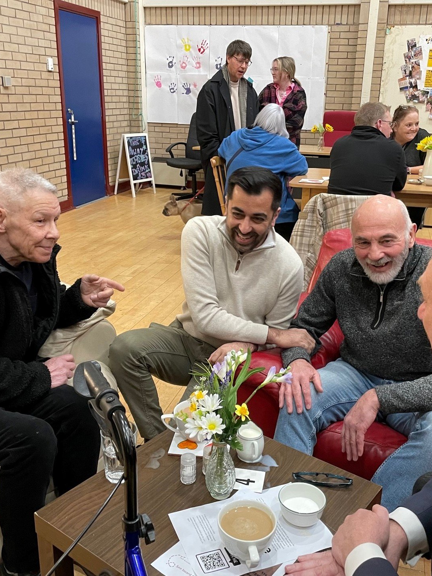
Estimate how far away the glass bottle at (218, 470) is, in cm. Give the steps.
Edge pixels: (220, 442), (220, 499)
Real size ≈ 13.9 cm
Size in the image = 499 - 442 = 57 px
Focal length ≈ 560 px
Depth = focal length * real size / size in the image = 560 * 13.9 / 57 = 136.6 cm
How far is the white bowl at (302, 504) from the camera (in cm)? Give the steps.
Edge pixels: (278, 498), (325, 498)
Real size ≈ 11.2 cm
Size in the image = 325 - 278 = 47 px
Depth = focal length * real size / size in the image = 560 * 11.2 / 47 = 133.4 cm
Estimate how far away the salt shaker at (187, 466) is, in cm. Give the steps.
Edge pixels: (188, 452), (187, 484)
Real size ≈ 8.1 cm
Size in the image = sqrt((188 - 187)^2 + (484 - 452)^2) = 32 px
Depth = focal length * real size / size in the image = 560 * 8.1 / 32 = 141.8 cm
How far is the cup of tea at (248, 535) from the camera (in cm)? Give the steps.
Edge pixels: (248, 499), (248, 568)
Real size ≈ 14.8 cm
Size in the image = 568 - 499 = 69 px
Depth = focal length * real size / size in the image = 560 * 14.8 / 69 = 120.1 cm
